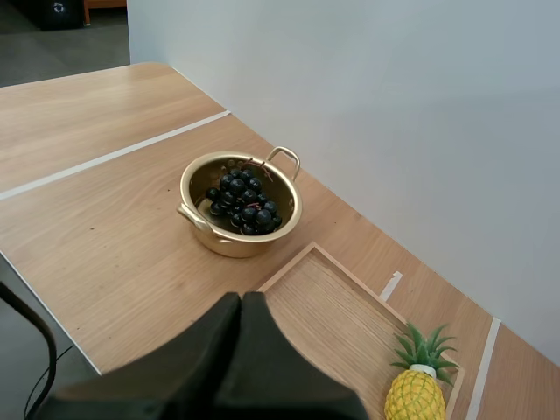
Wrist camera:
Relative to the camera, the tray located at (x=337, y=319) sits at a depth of 443 millimetres.
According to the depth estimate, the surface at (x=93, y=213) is 446 millimetres from the camera.
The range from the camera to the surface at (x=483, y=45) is 391 millimetres.
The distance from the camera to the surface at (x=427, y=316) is 503 millimetres.
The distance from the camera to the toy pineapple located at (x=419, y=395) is 348 millimetres.
